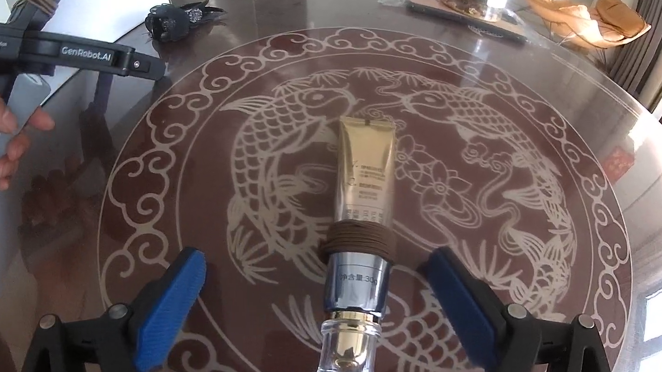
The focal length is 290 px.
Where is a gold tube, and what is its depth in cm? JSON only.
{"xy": [366, 142], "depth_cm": 13.0}
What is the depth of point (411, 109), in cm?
17.7
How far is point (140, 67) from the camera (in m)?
0.176
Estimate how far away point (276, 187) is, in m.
0.142
